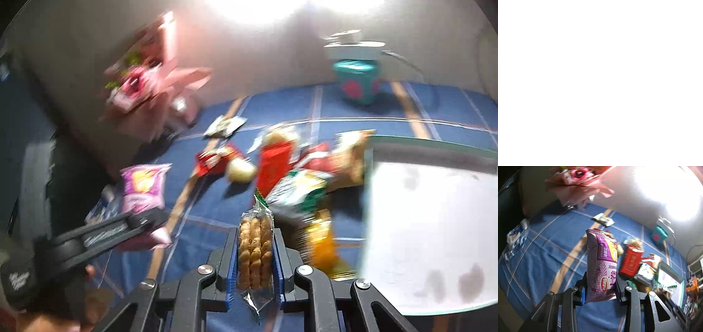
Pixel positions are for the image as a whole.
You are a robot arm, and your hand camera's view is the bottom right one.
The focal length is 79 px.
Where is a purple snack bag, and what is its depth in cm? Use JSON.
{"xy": [601, 263], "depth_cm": 9.1}
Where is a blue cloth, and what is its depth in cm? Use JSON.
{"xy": [540, 255], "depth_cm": 22.3}
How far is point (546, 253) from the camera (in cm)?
23.3
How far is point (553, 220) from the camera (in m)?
0.323
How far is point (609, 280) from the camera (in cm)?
9.1
